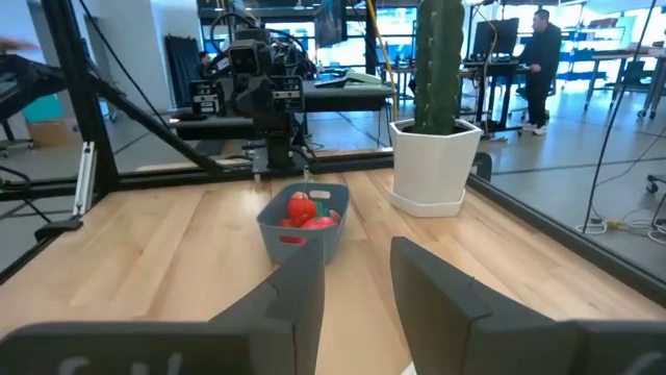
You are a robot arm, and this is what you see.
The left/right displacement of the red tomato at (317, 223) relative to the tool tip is 1.1in left.
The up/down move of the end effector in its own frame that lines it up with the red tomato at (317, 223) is 5.4in down.
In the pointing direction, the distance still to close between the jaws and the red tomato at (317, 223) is 11.6in.
